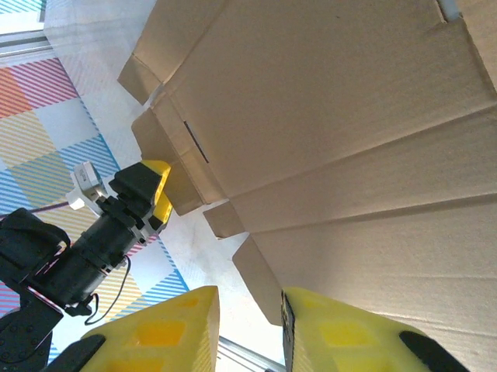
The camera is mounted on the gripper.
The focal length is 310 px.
> does the gripper need to shift right to line up with the box at (340, 118)
Yes.
> Going 3 inches along the direction the fingers point: short of the box at (340, 118) still?
Yes.
> Estimate the vertical offset, in the end effector's frame, from the end-effector axis to the box at (340, 118). Give it in inches.
0.7 up
